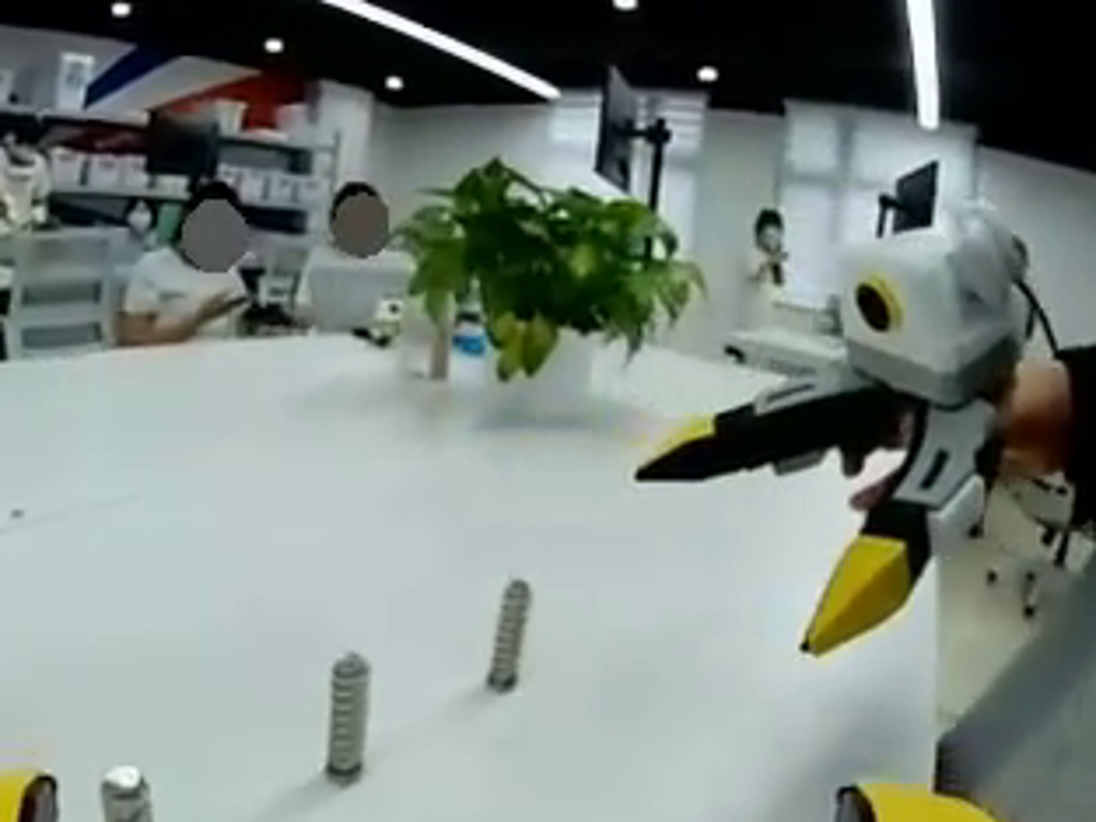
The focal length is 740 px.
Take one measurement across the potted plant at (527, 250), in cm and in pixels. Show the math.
Physical size ~ 29.9 cm
Opposite edges: (459, 182), (617, 340)
Apparent size = sqrt((617 - 459)**2 + (340 - 182)**2) = 223 px
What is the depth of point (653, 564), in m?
0.547
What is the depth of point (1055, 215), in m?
3.882
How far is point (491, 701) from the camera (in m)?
0.353
